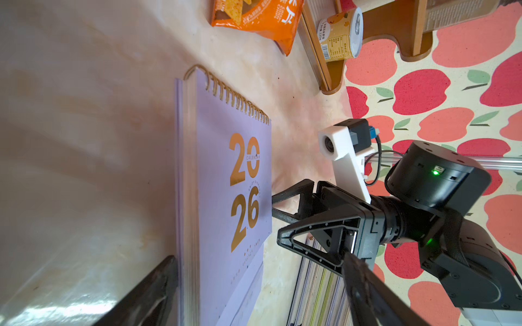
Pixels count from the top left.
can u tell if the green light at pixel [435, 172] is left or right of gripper right
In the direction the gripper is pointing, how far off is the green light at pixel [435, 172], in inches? 3.4 in
